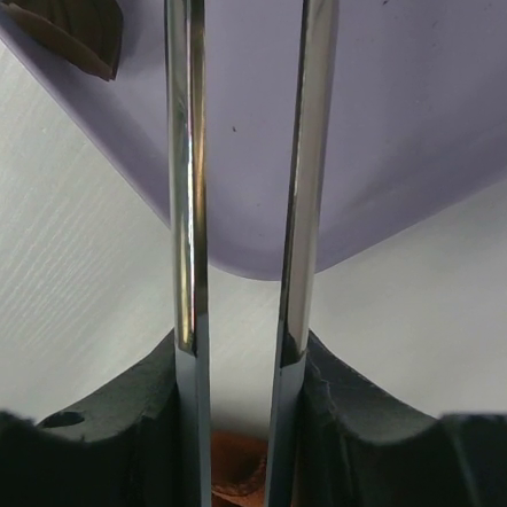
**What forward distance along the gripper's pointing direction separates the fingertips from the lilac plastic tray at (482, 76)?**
Around 1.6 in

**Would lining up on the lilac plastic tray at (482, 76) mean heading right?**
Yes

